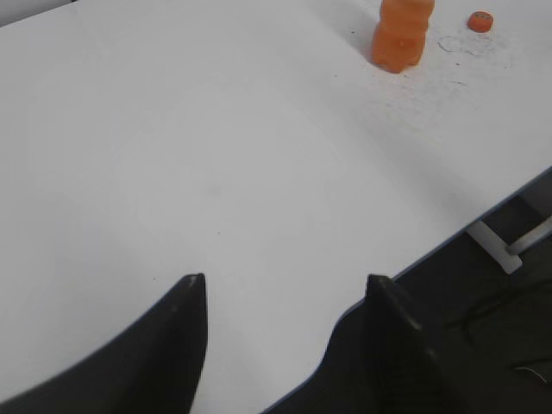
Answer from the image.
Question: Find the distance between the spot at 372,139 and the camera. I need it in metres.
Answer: It's 0.419 m away.

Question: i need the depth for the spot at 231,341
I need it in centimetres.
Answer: Estimated at 31.1 cm.

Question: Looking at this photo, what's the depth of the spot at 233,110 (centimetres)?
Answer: Somewhere near 44.8 cm.

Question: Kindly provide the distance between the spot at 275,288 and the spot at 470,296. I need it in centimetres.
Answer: My estimate is 81.0 cm.

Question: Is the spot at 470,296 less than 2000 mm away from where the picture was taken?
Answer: yes

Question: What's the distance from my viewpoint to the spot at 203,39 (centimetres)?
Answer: 52.0 cm from the camera.

